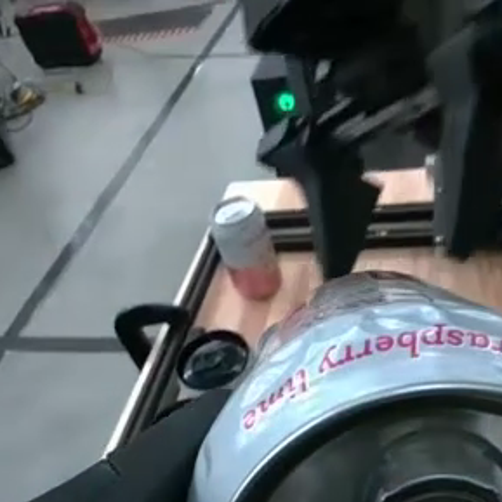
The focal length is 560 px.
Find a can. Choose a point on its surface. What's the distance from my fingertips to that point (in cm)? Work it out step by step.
Where the fingertips would meet: at (378, 415), depth ≈ 11.0 cm
Can: at (240, 228), depth ≈ 65.9 cm
Forward = object depth - fingertip depth = 65.9 - 11.0 = 54.9 cm
Right of the fingertips ≈ -11.1 cm
Down from the fingertips ≈ -12.3 cm
Total distance = √(forward² + right² + down²) = √(54.9² + (-11.1)² + (-12.3)²) = 57.3 cm
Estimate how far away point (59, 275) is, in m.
2.432
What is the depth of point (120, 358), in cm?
199.9
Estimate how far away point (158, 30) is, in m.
4.486
